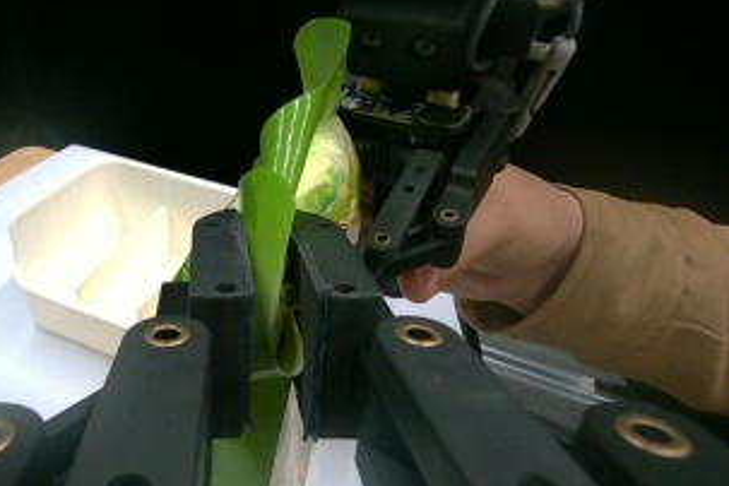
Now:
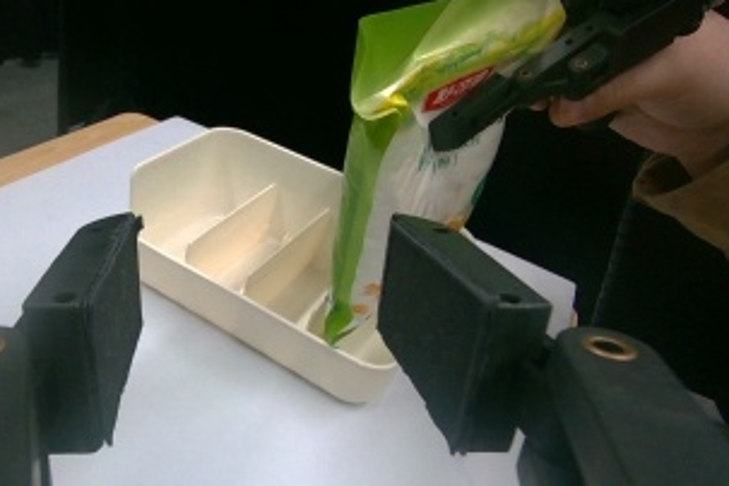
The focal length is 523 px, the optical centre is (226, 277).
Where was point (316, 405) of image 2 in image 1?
hidden
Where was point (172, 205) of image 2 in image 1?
[61, 246]
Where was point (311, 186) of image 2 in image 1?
[201, 205]
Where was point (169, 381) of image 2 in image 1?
hidden
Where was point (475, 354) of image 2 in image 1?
on the gripper
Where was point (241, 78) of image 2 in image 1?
[145, 89]
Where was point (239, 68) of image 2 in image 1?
[141, 80]
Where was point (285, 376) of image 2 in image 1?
hidden
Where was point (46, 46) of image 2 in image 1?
out of view
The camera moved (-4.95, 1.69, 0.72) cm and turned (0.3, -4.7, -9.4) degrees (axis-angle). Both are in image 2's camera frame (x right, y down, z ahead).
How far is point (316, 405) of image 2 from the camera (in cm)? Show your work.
Match in image 1: hidden, so can't triangulate
Depth by eye ≈ 35.4 cm
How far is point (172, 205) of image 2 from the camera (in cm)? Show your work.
Match in image 1: (61, 246)
Lens distortion: small
With the camera's turn undone = (61, 246) rotated by (-0.3, 4.7, 9.4) degrees = (114, 227)
Disparity in x = 114 − 172 = -58 px
Pixels from centre = 114 − 226 = -112 px
Depth = (focal length × move right − pixels from centre × move ahead) ÷ disparity = (523 × (-4.95) − (-112) × 0.72) ÷ (-58) = (-2588.85 − (-80.64)) ÷ (-58) = -2508.21 ÷ (-58) = 43.2 cm
